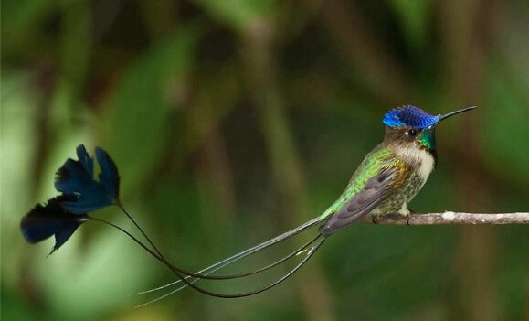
1. Quick one: depth of the marvelous spatuletail? Round it.
Roughly 45 cm
2. Measure the straight-line distance from the marvelous spatuletail at pixel (354, 204) to the surface at (400, 164). Round it.
Roughly 3 cm
3. What's the camera's distance to the surface at (106, 199)? Round it.
Roughly 45 cm
4. In three-dimensional space, how far apart are the surface at (54, 219) and the surface at (100, 201)? Round it.
Roughly 2 cm
5. The surface at (54, 219) — depth? Round it.
Roughly 45 cm
6. Give me the range from the camera to the surface at (100, 201). Round it.
Roughly 45 cm
7. How far from the camera would you say the surface at (400, 164) is? Round it.
Roughly 46 cm
